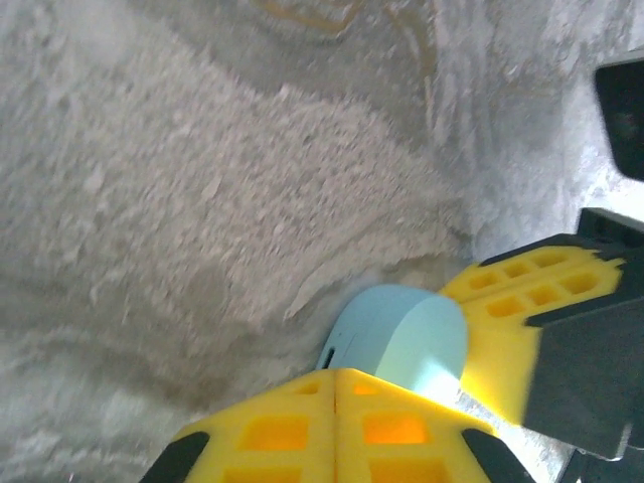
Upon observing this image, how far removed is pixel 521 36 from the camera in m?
0.17

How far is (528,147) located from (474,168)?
0.05m

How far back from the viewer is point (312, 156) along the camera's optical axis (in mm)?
103

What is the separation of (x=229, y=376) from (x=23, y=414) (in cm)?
4.1

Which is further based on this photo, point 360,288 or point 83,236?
point 360,288

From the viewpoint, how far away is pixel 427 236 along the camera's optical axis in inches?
5.65

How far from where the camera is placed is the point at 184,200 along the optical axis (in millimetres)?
83

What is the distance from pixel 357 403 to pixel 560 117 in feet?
0.69

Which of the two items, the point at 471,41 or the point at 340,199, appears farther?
the point at 471,41

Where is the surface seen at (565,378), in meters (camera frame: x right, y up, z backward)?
(0.069, -0.040, -0.114)

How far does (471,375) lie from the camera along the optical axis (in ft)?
0.41

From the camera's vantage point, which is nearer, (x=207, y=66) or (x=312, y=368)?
(x=207, y=66)

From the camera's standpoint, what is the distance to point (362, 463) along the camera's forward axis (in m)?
0.06

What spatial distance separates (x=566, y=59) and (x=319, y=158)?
17.9 cm

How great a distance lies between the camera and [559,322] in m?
0.11

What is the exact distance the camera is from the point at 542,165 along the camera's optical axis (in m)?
0.21

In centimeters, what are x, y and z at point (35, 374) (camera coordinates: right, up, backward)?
(-5.2, -2.4, -6.9)

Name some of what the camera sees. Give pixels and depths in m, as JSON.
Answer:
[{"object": "table", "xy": [182, 201], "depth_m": 0.082}]
